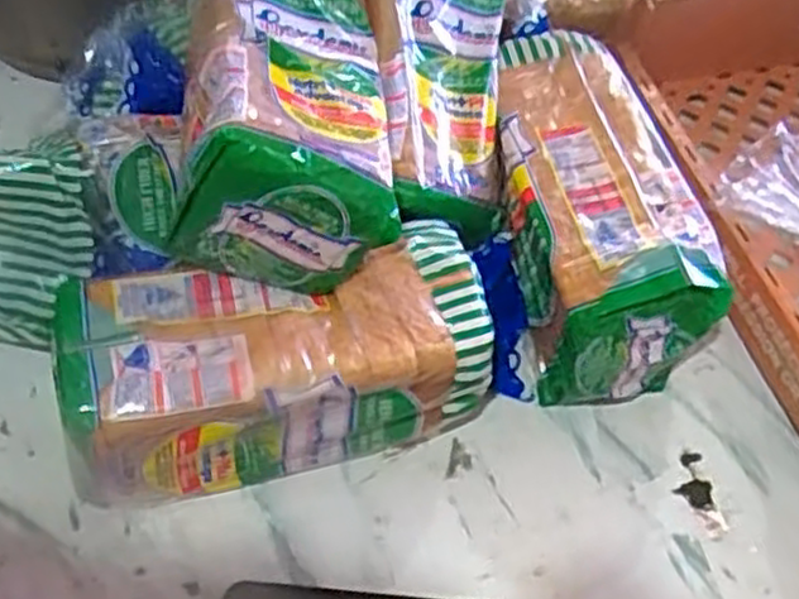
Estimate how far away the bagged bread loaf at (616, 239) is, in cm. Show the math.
Endpoints: (565, 29), (628, 401)
Actual size ≈ 28.2 cm
Size in the image = √((628 - 565)² + (401 - 29)²) = 377 px
Focal length ≈ 880 px
Distance = focal length × actual size / size in the image = 880 × 28.2 / 377 = 65.8 cm
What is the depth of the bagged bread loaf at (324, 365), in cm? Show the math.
Endpoints: (57, 404), (526, 322)
Actual size ≈ 30.5 cm
Size in the image = √((526 - 57)² + (404 - 322)²) = 476 px
Distance = focal length × actual size / size in the image = 880 × 30.5 / 476 = 56.4 cm
